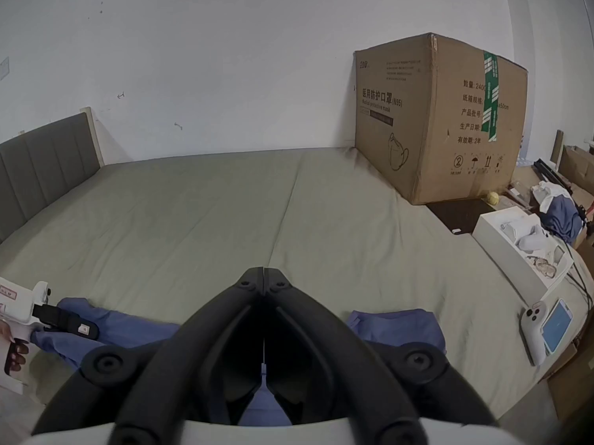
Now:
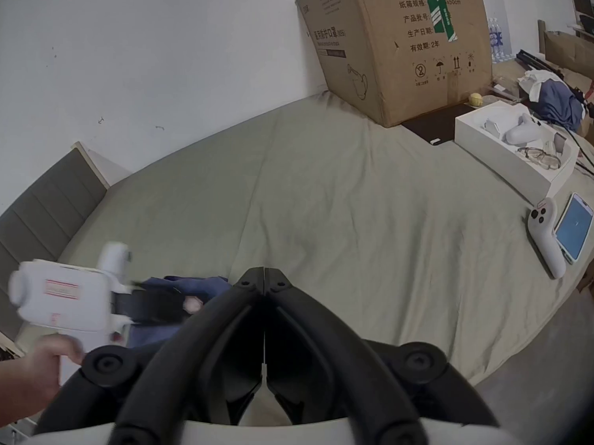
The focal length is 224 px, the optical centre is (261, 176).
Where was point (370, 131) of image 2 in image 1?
[397, 204]
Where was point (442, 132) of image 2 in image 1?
[463, 224]
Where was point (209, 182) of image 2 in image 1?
[224, 205]
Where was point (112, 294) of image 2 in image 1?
moved
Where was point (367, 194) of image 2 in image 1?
[394, 268]
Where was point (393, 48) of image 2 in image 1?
[444, 135]
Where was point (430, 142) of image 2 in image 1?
[451, 230]
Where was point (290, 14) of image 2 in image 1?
[345, 64]
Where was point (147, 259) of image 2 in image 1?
[139, 270]
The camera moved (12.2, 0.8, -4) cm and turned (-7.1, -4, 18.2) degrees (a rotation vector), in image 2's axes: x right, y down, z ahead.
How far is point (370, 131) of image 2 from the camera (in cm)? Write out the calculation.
In image 1: (397, 204)
Lens distortion: too large to triangulate
Depth by eye ≈ 59.2 cm
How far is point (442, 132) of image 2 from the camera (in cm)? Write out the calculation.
In image 1: (463, 224)
Lens distortion: too large to triangulate
Depth by eye ≈ 45.0 cm
